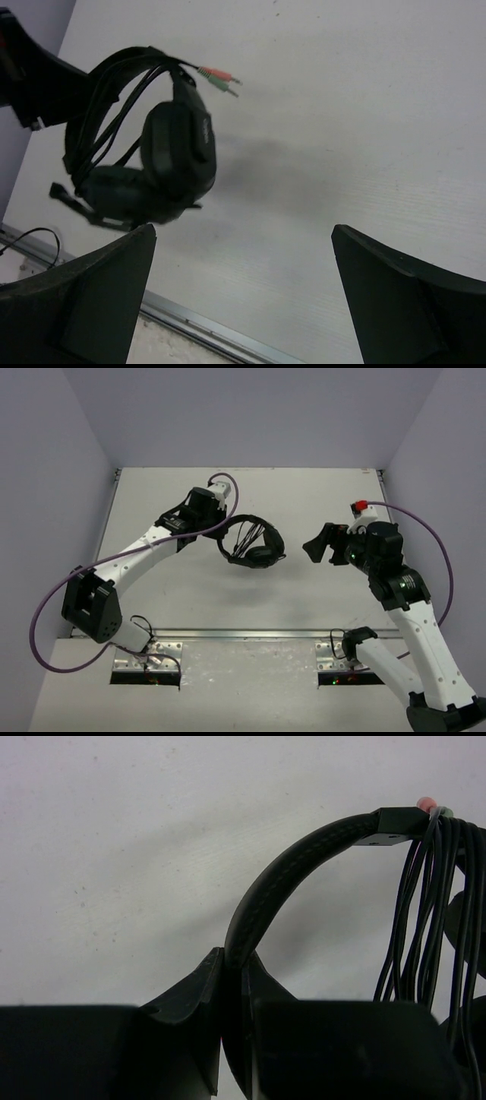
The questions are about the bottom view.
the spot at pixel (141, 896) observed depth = 0.301 m
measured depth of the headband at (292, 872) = 0.114 m
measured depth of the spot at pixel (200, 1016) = 0.071 m
